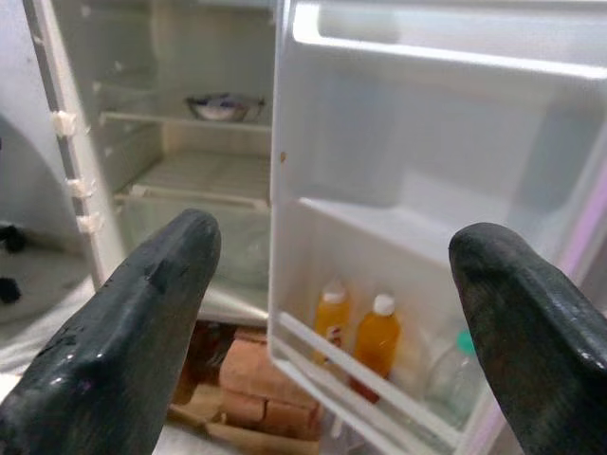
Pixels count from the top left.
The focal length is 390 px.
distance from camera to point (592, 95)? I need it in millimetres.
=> 290 mm
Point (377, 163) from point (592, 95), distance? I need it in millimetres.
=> 242 mm
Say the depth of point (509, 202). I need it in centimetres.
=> 39.3 cm
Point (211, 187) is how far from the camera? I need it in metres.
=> 0.834 m
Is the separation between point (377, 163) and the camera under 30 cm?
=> no
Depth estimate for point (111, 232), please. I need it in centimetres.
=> 82.8 cm
